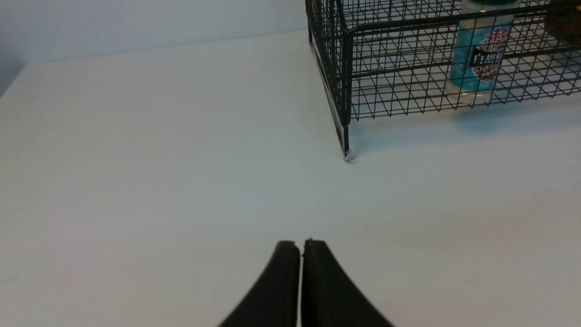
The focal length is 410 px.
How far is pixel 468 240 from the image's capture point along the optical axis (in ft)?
0.929

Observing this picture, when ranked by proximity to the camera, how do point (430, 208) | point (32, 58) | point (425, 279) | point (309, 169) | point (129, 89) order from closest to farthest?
point (425, 279) → point (430, 208) → point (309, 169) → point (129, 89) → point (32, 58)

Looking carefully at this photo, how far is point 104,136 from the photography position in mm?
406

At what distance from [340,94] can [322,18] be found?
0.109 meters

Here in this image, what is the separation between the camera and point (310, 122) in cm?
40.0

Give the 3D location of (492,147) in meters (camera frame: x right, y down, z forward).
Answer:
(0.172, -0.018, 0.354)

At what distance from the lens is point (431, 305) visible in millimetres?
249

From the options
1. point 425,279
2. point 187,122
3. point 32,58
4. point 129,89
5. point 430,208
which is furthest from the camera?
point 32,58

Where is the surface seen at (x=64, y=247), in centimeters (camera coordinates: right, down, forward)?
(-16.8, 5.8, 30.4)

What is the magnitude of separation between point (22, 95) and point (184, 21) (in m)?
0.211

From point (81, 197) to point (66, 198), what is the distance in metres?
0.013

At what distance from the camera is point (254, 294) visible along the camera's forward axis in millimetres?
85

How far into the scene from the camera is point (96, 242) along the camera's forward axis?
0.305 meters

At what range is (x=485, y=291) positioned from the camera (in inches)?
9.99

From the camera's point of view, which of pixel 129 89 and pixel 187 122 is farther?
pixel 129 89

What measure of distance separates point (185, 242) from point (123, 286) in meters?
0.050

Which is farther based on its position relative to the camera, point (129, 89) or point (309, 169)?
point (129, 89)

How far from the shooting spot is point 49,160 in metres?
0.385

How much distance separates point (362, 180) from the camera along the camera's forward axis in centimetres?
33.4

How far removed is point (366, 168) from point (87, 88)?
1.130ft

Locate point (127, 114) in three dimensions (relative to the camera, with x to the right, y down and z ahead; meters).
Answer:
(-0.174, -0.057, 0.434)

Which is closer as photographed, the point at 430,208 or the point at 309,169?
the point at 430,208

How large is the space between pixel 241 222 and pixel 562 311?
21.3cm
